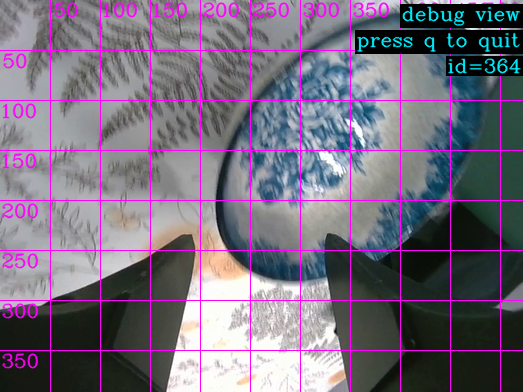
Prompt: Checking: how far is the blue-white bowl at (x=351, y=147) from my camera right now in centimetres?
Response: about 17.2 cm

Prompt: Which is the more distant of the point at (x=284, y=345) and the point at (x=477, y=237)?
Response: the point at (x=284, y=345)

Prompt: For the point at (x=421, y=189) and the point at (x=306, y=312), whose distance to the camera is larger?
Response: the point at (x=306, y=312)

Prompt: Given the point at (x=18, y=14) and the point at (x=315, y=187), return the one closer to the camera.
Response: the point at (x=18, y=14)

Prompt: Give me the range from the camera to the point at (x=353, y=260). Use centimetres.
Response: about 10.6 cm

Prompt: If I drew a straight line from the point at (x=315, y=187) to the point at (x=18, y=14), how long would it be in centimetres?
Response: about 14.3 cm

